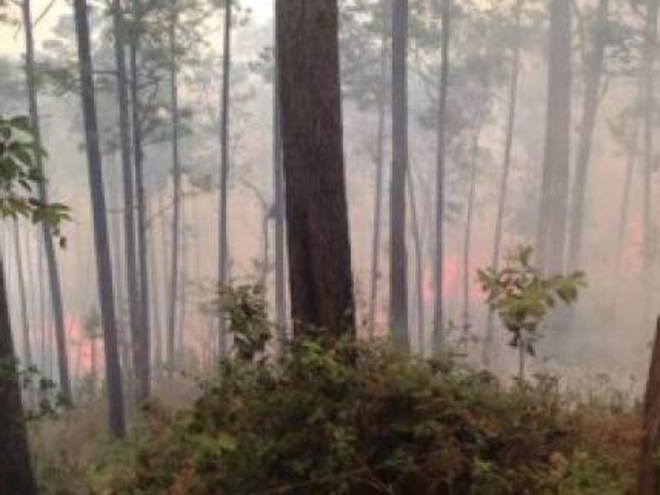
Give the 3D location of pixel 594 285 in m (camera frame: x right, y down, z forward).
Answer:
(11.65, 1.65, 34.78)

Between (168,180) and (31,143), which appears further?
(168,180)

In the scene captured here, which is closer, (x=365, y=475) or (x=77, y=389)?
(x=365, y=475)

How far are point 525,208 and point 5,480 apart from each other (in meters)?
34.2

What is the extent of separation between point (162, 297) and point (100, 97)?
65.2ft

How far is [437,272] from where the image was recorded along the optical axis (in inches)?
931

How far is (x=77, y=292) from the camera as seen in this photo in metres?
61.2

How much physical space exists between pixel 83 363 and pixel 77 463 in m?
35.6

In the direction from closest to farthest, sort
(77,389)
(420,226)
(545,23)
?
(77,389) → (545,23) → (420,226)

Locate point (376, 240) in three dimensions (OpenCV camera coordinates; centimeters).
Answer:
(173, -26, 2957)

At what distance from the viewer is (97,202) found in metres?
16.8

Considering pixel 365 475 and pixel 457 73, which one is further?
pixel 457 73

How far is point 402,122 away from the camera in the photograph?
1681cm

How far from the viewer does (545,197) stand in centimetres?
2077

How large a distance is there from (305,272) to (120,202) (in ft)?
164

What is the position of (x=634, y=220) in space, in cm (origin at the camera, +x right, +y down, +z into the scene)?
(2006, -177, 5177)

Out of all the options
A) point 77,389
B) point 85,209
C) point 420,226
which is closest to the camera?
point 77,389

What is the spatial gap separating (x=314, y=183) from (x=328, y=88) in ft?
2.20

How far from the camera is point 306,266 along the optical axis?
5542mm

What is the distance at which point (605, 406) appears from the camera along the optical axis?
7.14 m

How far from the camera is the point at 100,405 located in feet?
66.8

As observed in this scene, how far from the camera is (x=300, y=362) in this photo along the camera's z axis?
508 cm

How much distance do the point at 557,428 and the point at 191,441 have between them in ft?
7.30
